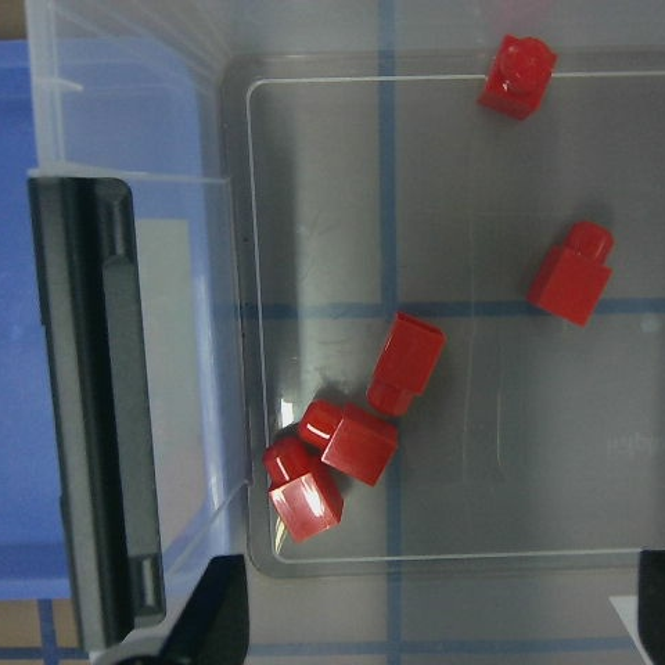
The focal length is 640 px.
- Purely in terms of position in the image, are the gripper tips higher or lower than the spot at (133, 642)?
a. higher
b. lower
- a
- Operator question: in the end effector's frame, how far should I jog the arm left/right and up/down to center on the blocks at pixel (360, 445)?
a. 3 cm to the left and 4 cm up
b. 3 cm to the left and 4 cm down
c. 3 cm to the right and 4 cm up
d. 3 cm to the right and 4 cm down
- b
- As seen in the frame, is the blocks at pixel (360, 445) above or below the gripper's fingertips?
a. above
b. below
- a
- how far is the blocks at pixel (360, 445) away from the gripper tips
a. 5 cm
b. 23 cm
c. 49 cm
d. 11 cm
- b
